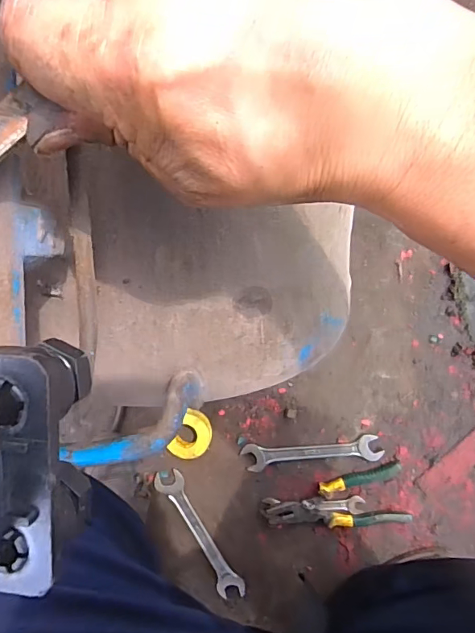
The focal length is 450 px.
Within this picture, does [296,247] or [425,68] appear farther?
[296,247]

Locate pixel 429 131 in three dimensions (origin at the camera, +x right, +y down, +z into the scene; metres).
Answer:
(0.054, -0.052, 0.127)

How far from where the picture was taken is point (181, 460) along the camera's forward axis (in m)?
0.669

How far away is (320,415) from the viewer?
2.090 feet

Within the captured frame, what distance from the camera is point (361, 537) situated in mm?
645

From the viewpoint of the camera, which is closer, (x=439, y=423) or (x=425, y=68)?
(x=425, y=68)

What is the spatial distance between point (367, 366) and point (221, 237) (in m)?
0.439

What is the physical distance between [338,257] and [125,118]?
212 millimetres

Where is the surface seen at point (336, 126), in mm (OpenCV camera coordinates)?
(28, -53, 127)

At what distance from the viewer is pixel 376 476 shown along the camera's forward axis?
0.630m

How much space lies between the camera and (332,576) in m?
0.648

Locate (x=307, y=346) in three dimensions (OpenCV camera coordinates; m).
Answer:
(0.044, 0.019, 0.284)

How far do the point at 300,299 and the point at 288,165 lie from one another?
143 millimetres

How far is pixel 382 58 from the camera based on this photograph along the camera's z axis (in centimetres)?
12.1

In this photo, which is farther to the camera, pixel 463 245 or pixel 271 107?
pixel 463 245

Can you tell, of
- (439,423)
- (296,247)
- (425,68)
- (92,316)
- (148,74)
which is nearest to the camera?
(148,74)

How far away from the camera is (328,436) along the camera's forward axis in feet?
2.092

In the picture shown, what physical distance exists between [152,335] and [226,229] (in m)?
0.068

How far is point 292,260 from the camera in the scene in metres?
0.261

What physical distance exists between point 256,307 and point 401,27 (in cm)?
15.0

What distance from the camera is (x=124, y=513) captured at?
567 millimetres

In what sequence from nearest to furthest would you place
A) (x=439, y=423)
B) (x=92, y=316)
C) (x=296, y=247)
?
(x=92, y=316) < (x=296, y=247) < (x=439, y=423)

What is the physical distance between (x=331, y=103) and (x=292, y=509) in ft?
2.036
